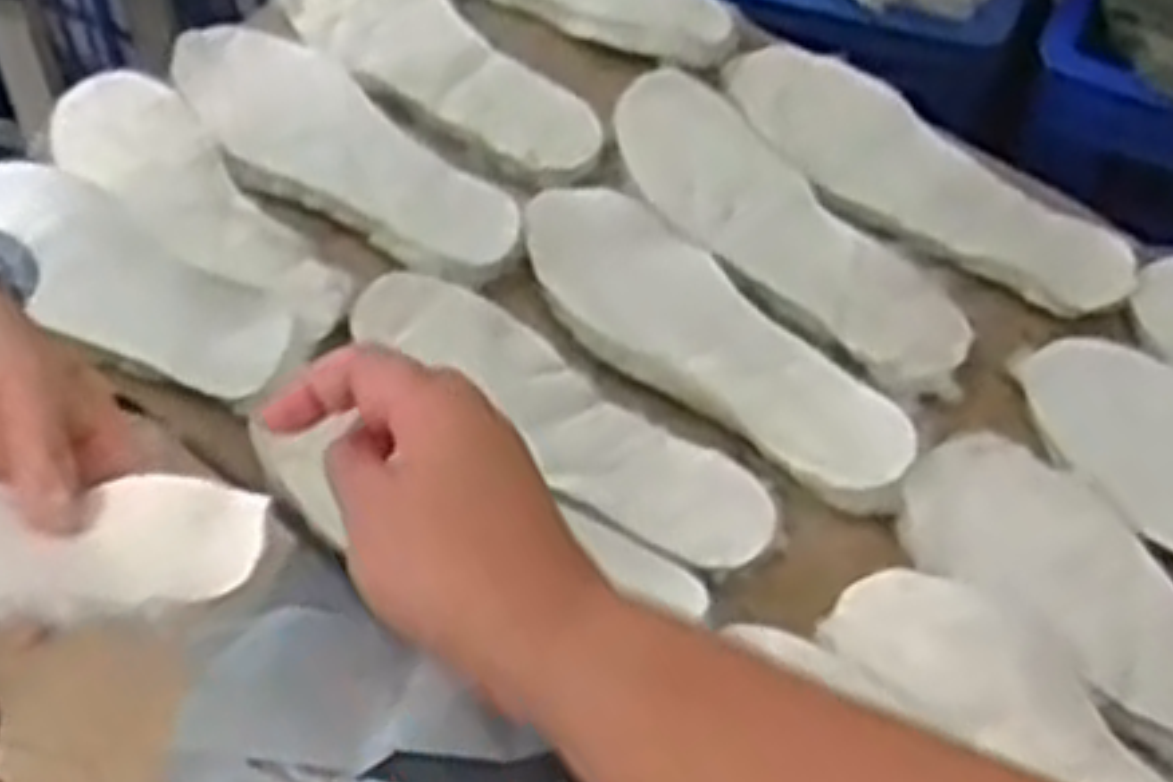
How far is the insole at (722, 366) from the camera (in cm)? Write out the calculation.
Opposite edges: (525, 209), (893, 488)
Real size ≈ 26.2 cm
Size in pixels = √((893 - 525)² + (488 - 209)²) = 462 px
Focal length ≈ 1680 px
Distance from the camera = focal length · real size / size in pixels = 1680 · 26.2 / 462 = 95.3 cm
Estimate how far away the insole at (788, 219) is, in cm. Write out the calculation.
Opposite edges: (620, 96), (955, 384)
Real size ≈ 26.2 cm
Size in pixels = √((955 - 620)² + (384 - 96)²) = 442 px
Distance from the camera = focal length · real size / size in pixels = 1680 · 26.2 / 442 = 99.6 cm
